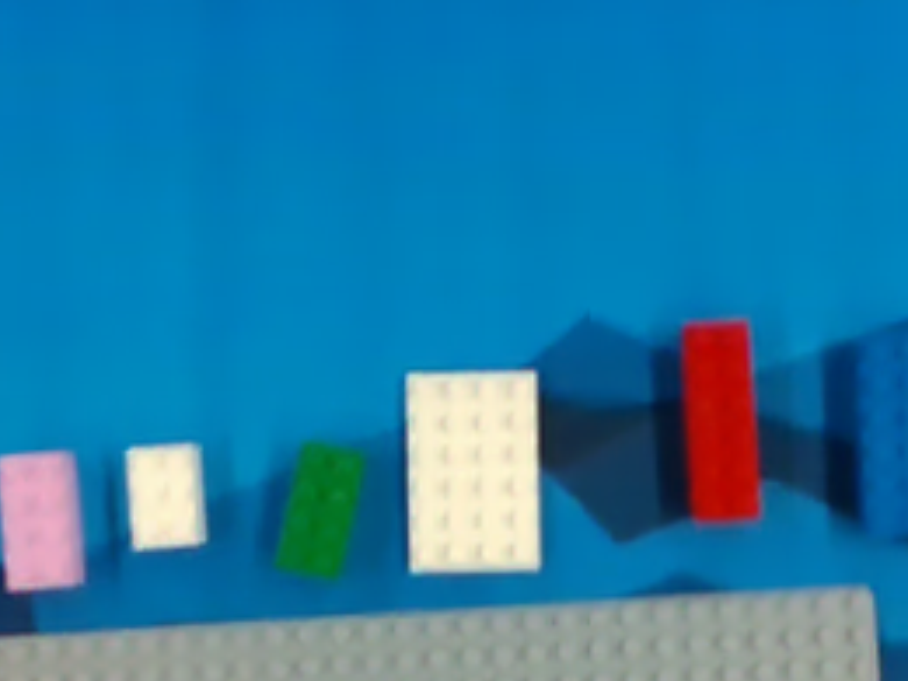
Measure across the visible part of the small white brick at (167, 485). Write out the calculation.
True size ≈ 2.6 cm
Edge pixels: (167, 445), (167, 550)
Apparent size = 550 - 445 = 105 px
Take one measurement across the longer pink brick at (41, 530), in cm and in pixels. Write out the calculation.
True size ≈ 3.3 cm
Edge pixels: (35, 451), (46, 587)
Apparent size = sqrt((46 - 35)^2 + (587 - 451)^2) = 136 px
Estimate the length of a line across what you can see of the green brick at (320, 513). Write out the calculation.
True size ≈ 3.1 cm
Edge pixels: (308, 572), (334, 446)
Apparent size = sqrt((334 - 308)^2 + (572 - 446)^2) = 129 px
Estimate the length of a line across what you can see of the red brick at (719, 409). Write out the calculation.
True size ≈ 4.8 cm
Edge pixels: (714, 324), (726, 522)
Apparent size = sqrt((726 - 714)^2 + (522 - 324)^2) = 198 px
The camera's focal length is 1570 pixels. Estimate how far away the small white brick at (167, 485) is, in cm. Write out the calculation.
Distance = focal length * true size / apparent size = 1570 * 2.6 / 105 = 38.9 cm
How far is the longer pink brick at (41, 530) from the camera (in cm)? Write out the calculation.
Distance = focal length * true size / apparent size = 1570 * 3.3 / 136 = 38.1 cm
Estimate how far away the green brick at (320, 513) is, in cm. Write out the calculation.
Distance = focal length * true size / apparent size = 1570 * 3.1 / 129 = 37.7 cm
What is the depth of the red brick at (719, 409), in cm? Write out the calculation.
Distance = focal length * true size / apparent size = 1570 * 4.8 / 198 = 38.1 cm
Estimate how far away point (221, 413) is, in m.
0.39
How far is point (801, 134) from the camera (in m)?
0.39
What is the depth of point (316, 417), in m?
0.39
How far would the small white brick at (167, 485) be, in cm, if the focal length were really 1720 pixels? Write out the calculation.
Distance = focal length * true size / apparent size = 1720 * 2.6 / 105 = 42.6 cm
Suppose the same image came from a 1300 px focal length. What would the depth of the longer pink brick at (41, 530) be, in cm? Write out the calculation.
Distance = focal length * true size / apparent size = 1300 * 3.3 / 136 = 31.5 cm
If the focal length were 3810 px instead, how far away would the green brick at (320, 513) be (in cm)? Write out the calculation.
Distance = focal length * true size / apparent size = 3810 * 3.1 / 129 = 91.6 cm
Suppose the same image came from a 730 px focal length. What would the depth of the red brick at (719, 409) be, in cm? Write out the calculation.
Distance = focal length * true size / apparent size = 730 * 4.8 / 198 = 17.7 cm
